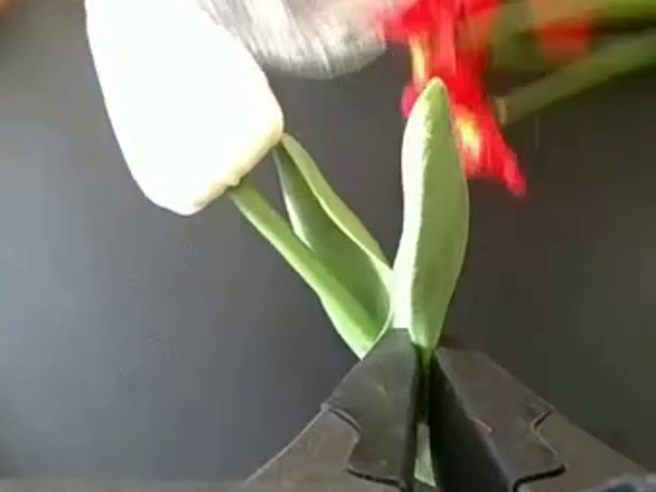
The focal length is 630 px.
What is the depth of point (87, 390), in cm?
18.8
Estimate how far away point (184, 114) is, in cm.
10.8
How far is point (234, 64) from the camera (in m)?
0.108
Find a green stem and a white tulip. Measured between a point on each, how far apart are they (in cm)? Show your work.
Green stem: pixel (359, 327), depth: about 11.7 cm
White tulip: pixel (193, 110), depth: about 10.8 cm
Offset in the image plane: about 4.8 cm
Depth offset = 11.7 - 10.8 = 0.9 cm
Distance = sqrt(offset in the image plane^2 + depth offset^2) = sqrt(4.8^2 + 0.9^2) = 4.9 cm
